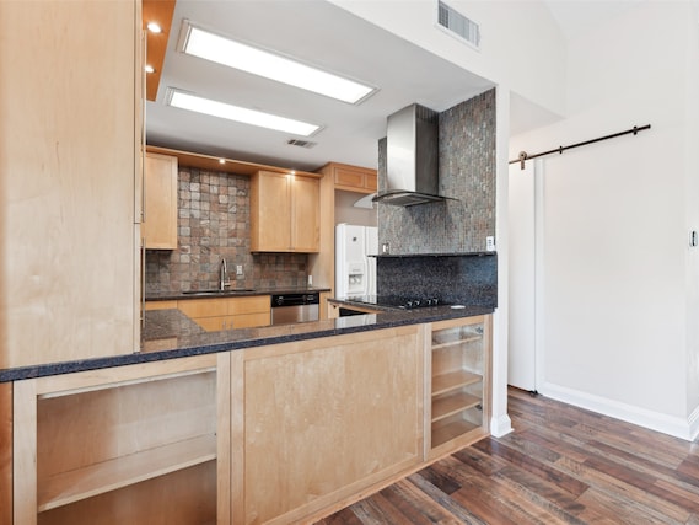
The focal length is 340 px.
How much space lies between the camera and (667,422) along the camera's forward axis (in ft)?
8.00

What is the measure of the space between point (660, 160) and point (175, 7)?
3.29 m

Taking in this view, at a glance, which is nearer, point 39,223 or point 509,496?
point 39,223

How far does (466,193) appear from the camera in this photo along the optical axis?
2.70m

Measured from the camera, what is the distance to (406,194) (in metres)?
2.76

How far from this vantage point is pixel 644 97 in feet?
8.54

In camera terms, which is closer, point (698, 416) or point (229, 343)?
point (229, 343)

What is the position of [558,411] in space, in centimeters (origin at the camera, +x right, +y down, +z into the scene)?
(173, 123, 282)

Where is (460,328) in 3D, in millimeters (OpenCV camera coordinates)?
(771, 461, 2386)

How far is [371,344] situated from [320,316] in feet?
9.30

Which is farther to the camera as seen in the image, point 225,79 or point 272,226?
point 272,226

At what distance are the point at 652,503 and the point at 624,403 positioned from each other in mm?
1136

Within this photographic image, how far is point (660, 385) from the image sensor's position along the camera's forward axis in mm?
2496

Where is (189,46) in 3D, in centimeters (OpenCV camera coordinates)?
(-95, -128, 206)

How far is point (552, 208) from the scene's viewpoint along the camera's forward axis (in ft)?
10.3

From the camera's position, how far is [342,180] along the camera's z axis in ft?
15.2

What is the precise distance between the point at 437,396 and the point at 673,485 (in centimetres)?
131

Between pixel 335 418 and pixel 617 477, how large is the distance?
166cm

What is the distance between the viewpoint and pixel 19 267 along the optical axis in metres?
1.04

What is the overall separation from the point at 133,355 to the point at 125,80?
3.06 ft

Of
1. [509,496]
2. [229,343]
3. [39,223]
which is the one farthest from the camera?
[509,496]

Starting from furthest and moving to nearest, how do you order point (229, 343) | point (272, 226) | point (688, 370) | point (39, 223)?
point (272, 226) → point (688, 370) → point (229, 343) → point (39, 223)

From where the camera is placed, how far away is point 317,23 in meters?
1.85
